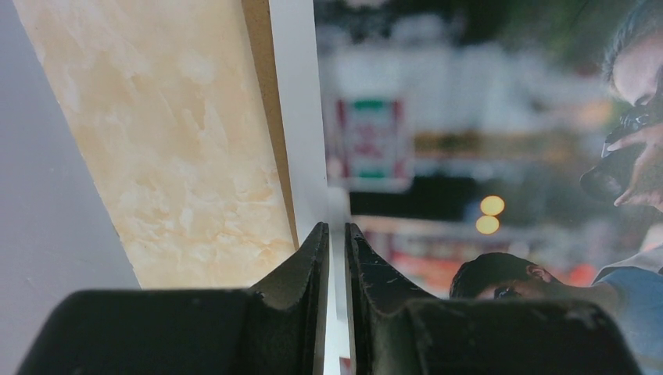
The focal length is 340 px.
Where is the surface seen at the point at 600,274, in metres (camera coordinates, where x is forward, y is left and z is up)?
(0.129, -0.102, -0.034)

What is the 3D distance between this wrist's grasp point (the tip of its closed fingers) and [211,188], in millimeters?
68

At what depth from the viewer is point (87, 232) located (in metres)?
0.239

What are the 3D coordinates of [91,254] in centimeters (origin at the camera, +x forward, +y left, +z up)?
(24.4, 17.9, -4.9)

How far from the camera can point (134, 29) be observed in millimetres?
145

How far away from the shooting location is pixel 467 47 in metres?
0.109

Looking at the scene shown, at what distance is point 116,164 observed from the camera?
17.9 centimetres

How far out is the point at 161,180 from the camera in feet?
0.576

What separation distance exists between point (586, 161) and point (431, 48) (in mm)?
66

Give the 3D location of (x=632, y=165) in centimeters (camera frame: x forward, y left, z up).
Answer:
(11.1, -9.8, 0.7)

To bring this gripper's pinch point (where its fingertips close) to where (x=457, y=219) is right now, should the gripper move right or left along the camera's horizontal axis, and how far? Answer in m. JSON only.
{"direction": "right", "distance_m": 0.048}

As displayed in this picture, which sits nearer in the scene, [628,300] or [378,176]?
[628,300]

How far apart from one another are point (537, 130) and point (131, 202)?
20.0 centimetres

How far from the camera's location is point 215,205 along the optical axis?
0.566ft

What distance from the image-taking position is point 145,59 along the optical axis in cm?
14.9

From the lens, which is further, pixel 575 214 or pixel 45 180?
pixel 45 180

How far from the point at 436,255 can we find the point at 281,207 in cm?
7.4

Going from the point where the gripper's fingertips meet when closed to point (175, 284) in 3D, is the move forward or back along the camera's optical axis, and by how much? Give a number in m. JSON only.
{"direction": "forward", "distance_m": 0.058}

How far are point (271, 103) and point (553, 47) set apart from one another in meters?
0.101

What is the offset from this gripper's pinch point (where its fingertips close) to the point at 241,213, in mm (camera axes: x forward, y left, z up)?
(21, 48, 6)

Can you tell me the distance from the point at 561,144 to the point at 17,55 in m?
0.259

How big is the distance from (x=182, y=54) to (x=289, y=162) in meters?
0.065

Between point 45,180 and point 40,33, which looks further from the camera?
point 45,180

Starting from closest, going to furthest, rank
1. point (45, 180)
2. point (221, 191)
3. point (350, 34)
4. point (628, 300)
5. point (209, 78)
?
point (628, 300), point (350, 34), point (209, 78), point (221, 191), point (45, 180)

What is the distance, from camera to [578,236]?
0.125m

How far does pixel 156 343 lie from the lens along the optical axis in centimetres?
3.2

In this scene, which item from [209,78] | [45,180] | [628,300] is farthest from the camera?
[45,180]
